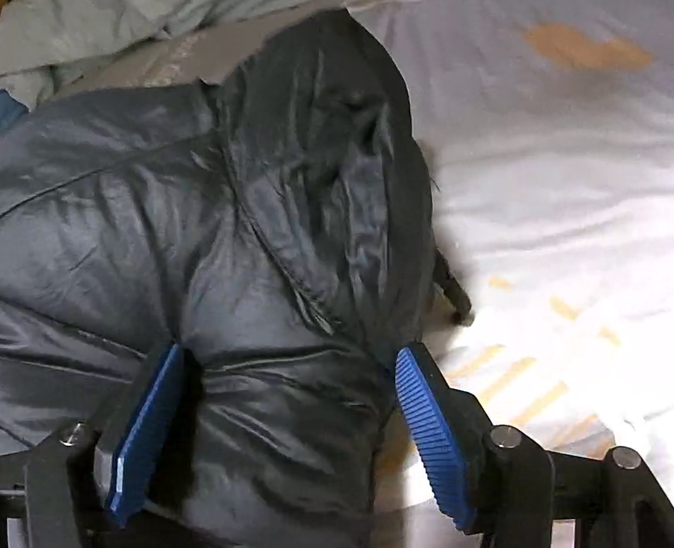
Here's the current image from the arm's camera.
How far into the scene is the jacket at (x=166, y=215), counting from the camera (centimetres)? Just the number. 12.3
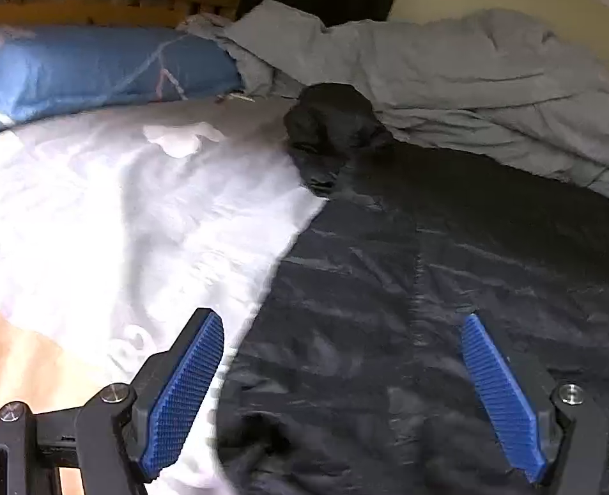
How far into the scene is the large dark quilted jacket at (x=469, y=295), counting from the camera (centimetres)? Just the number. 27.5
